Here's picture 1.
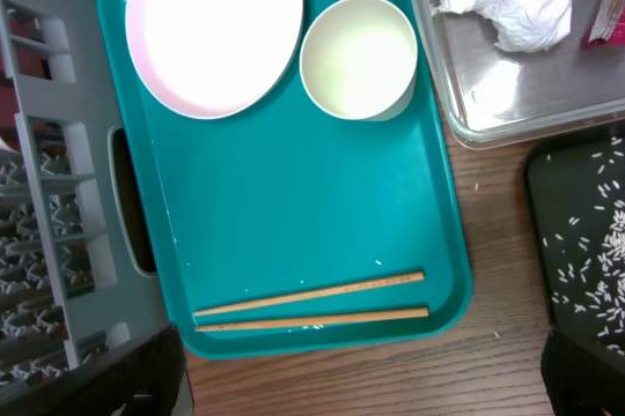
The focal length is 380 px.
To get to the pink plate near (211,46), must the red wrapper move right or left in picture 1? left
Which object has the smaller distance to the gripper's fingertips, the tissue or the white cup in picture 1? white cup
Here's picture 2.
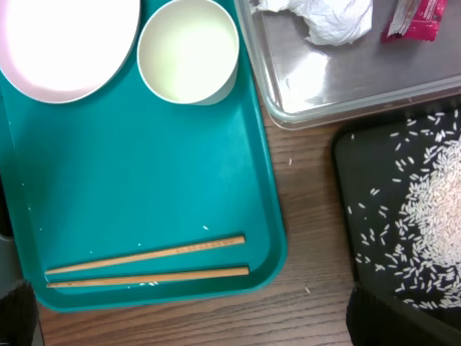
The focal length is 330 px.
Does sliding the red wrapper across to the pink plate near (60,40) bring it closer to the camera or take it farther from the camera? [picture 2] farther
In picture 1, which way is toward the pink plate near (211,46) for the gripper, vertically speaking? up
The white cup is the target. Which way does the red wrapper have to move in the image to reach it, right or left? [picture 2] left
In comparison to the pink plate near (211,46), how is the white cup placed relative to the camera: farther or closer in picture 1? closer
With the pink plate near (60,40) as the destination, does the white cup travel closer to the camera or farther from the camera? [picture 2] farther
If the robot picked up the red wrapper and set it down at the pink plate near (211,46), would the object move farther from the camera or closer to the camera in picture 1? farther
